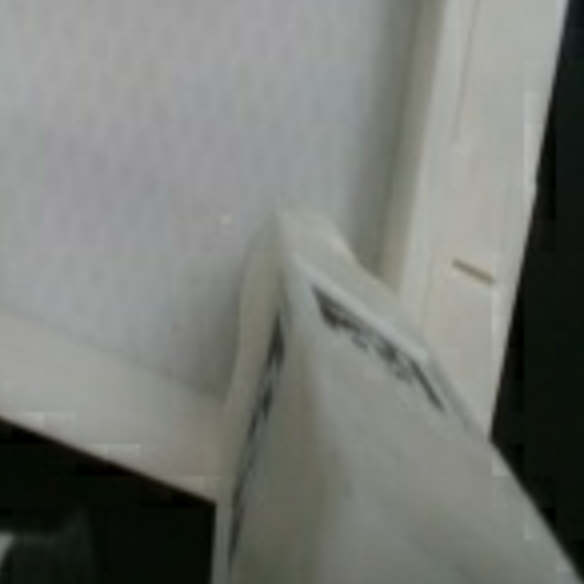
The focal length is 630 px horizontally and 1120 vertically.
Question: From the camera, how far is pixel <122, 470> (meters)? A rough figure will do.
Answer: Close to 0.18 m.

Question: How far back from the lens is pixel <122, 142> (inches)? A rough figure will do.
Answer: About 7 in.

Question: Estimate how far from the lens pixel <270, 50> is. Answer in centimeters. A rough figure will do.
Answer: Roughly 17 cm.

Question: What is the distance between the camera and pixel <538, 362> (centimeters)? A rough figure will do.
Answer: Somewhere near 18 cm.

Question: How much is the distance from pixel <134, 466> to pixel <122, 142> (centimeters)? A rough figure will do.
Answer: roughly 5 cm

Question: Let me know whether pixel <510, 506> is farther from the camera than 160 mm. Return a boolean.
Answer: False

